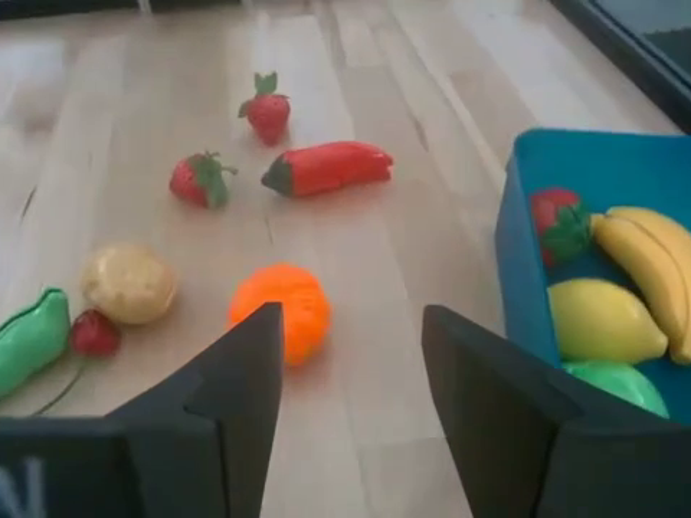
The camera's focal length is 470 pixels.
[request] how far is the tan potato @ (128, 279) in front of gripper along the direction its pointing
Use centimetres.
[reply] 12.5 centimeters
[request] Determine if the end effector, advanced 6 centimeters along its pointing direction, would still be short of the banana @ (688, 297). Return a boolean.
[reply] true
[request] To grab the green ball @ (615, 376), do I steer left or right?
[reply] right
[request] Does the tan potato @ (128, 279) lie left or right of the jaws?
[reply] left
[request] Estimate the left/right move needed to align the gripper with the banana @ (688, 297). Use centimetres.
[reply] right: 17.5 centimeters
